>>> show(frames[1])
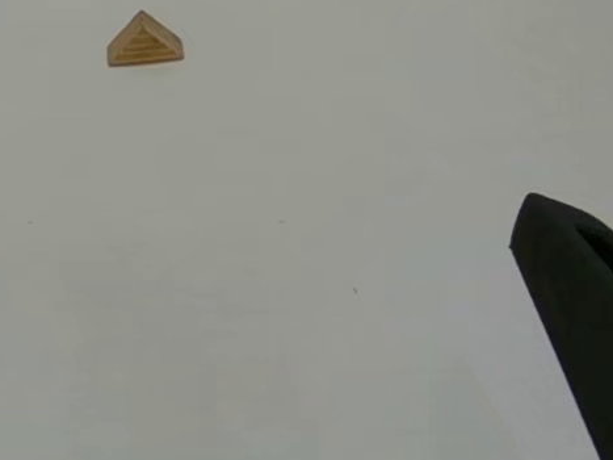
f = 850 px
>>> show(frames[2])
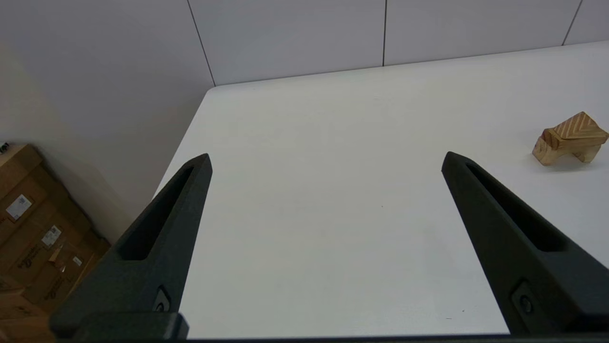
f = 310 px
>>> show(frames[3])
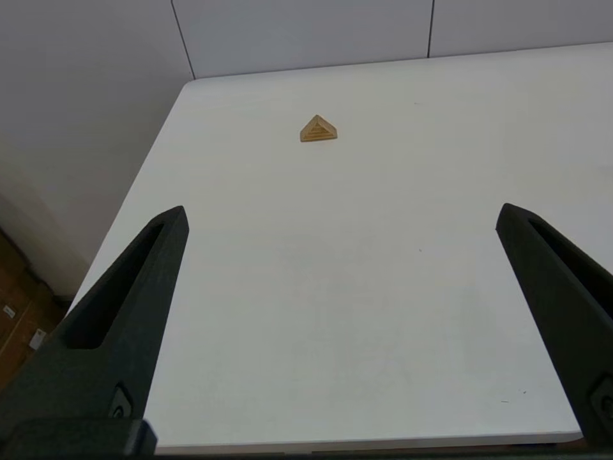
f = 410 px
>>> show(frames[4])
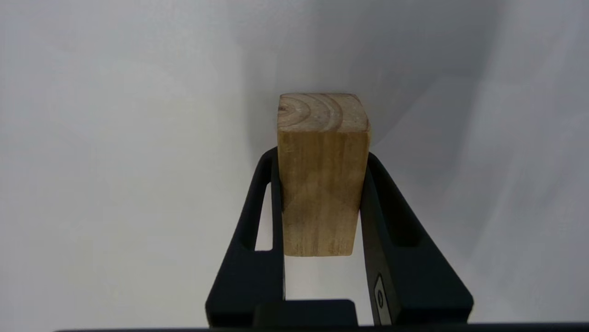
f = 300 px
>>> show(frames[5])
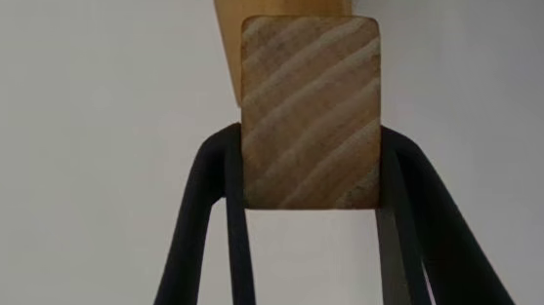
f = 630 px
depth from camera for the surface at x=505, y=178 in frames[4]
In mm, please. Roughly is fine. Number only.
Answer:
125
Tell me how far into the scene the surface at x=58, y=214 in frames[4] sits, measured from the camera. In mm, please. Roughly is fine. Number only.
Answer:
173
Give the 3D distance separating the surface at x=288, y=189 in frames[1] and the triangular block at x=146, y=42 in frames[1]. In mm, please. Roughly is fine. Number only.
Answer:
152
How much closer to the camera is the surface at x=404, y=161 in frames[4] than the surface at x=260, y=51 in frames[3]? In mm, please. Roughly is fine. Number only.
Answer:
559
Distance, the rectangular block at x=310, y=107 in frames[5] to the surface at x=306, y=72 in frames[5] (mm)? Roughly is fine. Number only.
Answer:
6
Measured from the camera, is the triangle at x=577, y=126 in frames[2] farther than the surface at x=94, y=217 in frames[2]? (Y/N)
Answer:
N
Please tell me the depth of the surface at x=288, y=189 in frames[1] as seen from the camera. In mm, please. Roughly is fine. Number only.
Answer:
442
